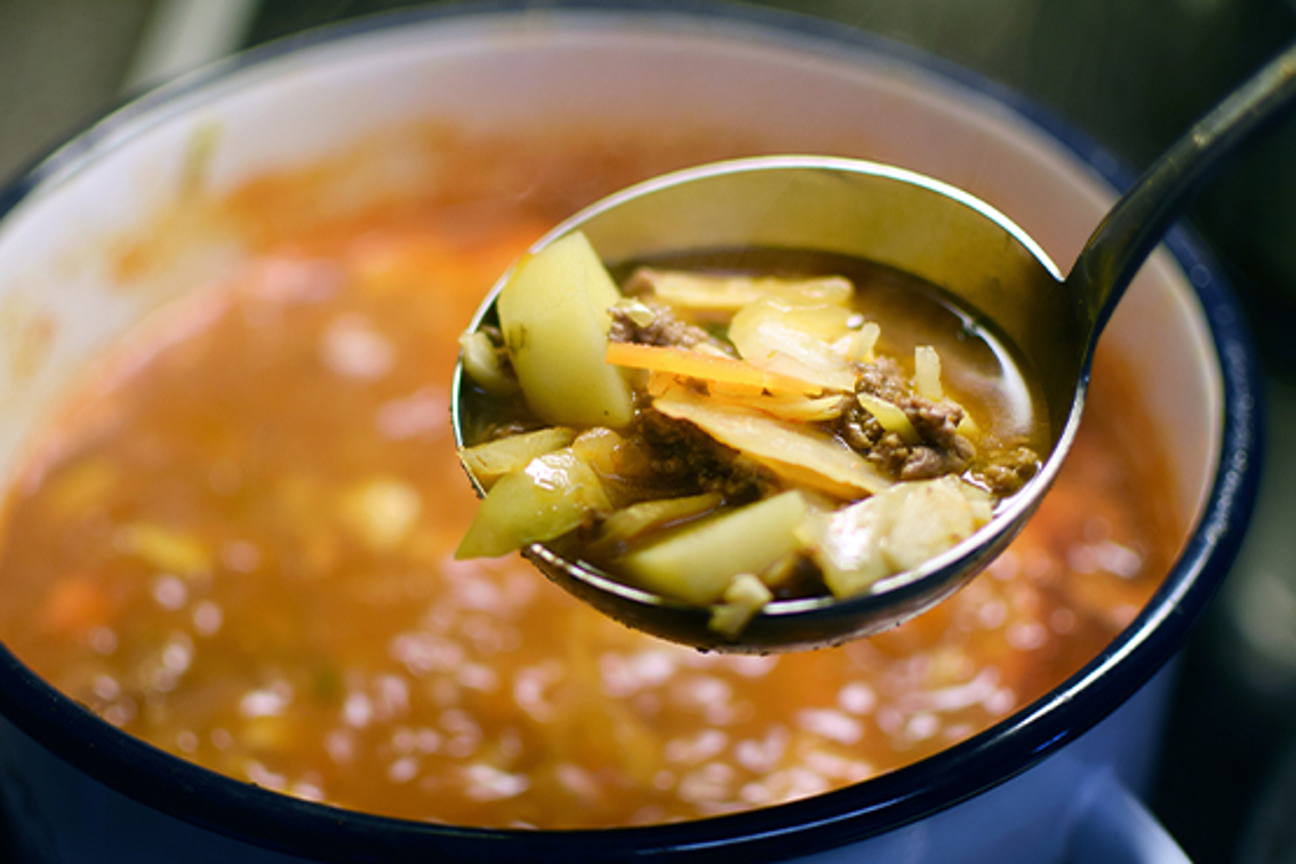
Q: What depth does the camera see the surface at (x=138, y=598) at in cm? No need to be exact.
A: I'd say 31 centimetres.
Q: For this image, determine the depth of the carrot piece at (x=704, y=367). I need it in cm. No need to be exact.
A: Somewhere near 22 centimetres.
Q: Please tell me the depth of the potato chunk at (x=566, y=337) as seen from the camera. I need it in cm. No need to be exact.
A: Its depth is about 23 centimetres.
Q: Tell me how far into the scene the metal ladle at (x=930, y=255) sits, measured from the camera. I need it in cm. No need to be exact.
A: The camera is 26 centimetres from the metal ladle at (x=930, y=255).
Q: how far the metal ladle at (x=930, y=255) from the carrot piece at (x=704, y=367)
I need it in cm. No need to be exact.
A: I get 5 centimetres.
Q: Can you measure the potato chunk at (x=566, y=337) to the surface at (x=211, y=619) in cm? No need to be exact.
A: Close to 12 centimetres.
